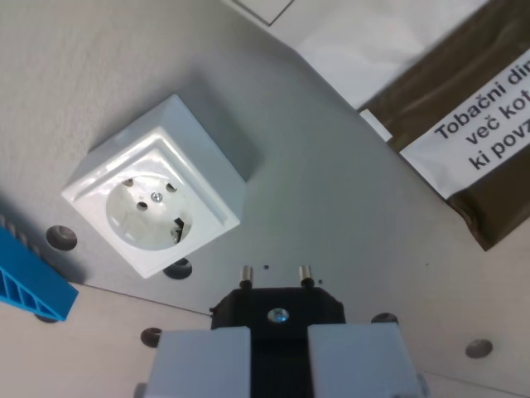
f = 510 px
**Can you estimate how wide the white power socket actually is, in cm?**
Something like 7.3 centimeters.

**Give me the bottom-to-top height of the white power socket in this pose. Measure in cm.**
It's 5.1 centimeters tall.

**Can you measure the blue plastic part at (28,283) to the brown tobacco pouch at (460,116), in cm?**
Best guess: 24.5 centimeters.

